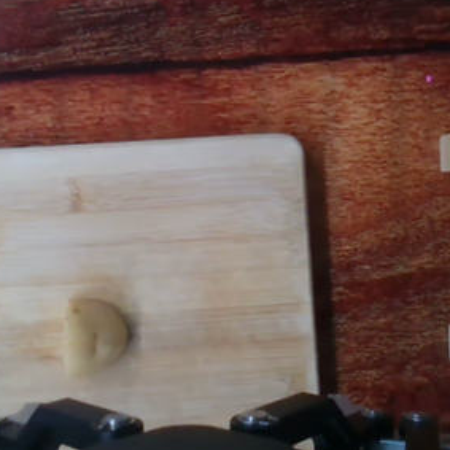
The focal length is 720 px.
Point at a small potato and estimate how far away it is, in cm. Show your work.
Position in the image: (94, 321)
Edges: (96, 299), (96, 371)
Size in the image = 371 - 299 = 72 px
Real size ≈ 3.8 cm
Distance from the camera = focal length · real size / size in the image = 720 · 3.8 / 72 = 38.0 cm
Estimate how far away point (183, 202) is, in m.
0.407
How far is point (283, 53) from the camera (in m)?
0.425
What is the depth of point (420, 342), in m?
0.426
